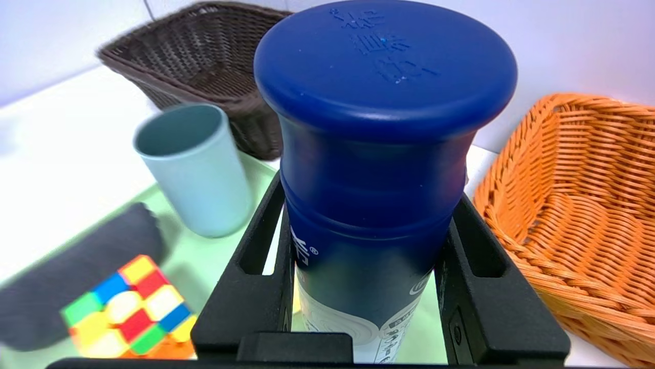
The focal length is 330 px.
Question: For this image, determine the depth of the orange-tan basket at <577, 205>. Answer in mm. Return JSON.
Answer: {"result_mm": 295}

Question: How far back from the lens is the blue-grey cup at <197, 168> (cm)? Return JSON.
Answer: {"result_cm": 24.7}

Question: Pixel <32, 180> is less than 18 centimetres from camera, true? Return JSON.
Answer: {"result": false}

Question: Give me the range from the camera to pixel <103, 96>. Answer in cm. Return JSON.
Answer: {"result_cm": 57.0}

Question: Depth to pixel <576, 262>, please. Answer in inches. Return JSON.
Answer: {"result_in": 10.1}

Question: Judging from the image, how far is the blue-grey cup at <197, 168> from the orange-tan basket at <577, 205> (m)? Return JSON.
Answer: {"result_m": 0.325}

